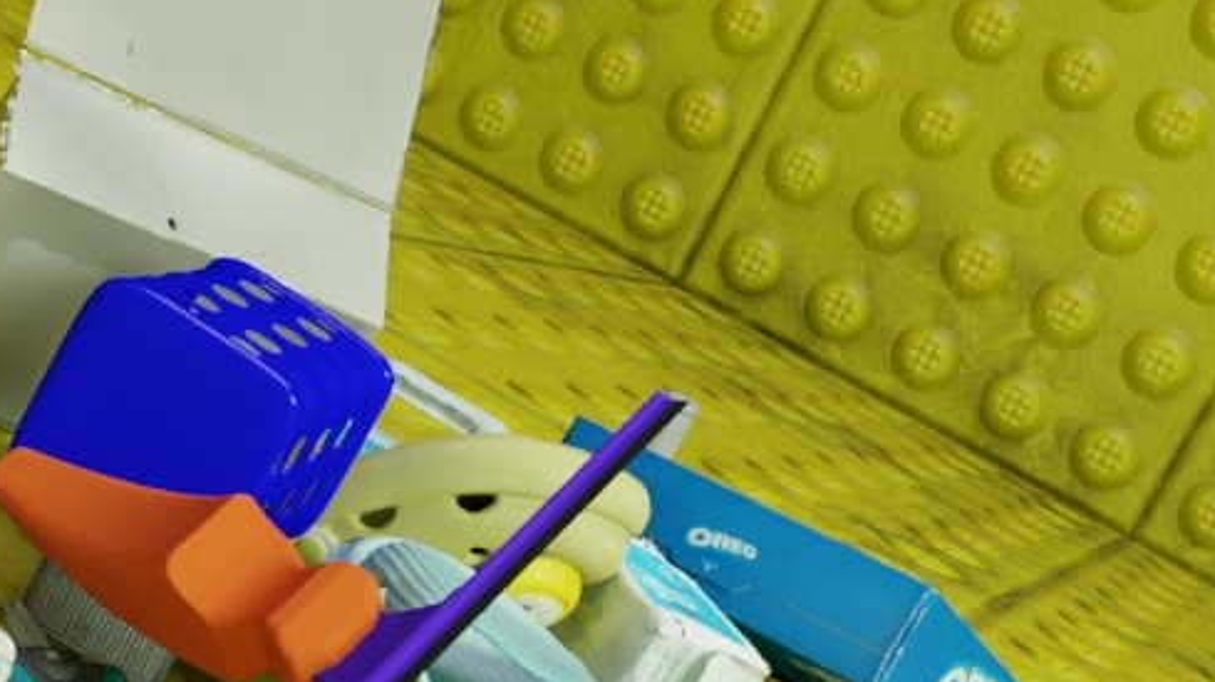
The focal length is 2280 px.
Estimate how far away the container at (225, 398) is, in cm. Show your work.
Edge pixels: (64, 333), (369, 433)
Real size ~ 11.1 cm
Size in pixels = sqrt((369 - 64)**2 + (433 - 333)**2) = 321 px
Depth = focal length * real size / size in pixels = 2280 * 11.1 / 321 = 78.8 cm
